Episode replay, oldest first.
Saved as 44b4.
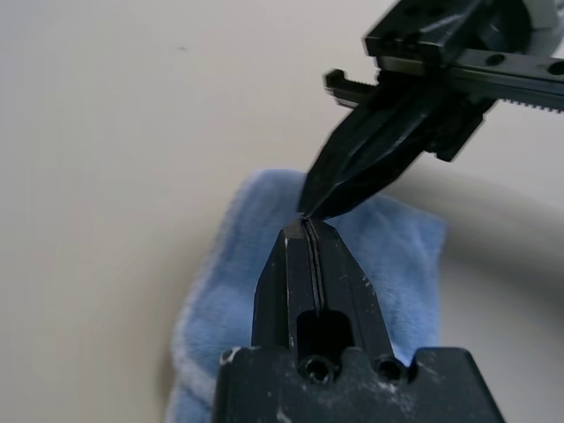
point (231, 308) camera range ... 18.3 cm
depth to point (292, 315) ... 7.4 cm
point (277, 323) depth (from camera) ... 7.5 cm
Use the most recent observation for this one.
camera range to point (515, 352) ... 18.3 cm
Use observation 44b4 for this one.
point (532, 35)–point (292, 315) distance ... 16.8 cm
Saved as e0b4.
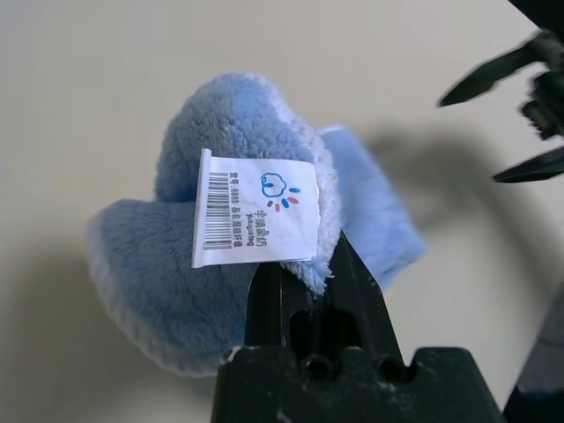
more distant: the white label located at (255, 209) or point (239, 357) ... the white label located at (255, 209)
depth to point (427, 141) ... 32.8 cm
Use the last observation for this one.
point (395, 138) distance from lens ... 31.8 cm
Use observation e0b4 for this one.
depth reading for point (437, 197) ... 30.4 cm
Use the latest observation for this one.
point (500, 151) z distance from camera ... 35.3 cm
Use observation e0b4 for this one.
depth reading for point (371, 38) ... 36.9 cm
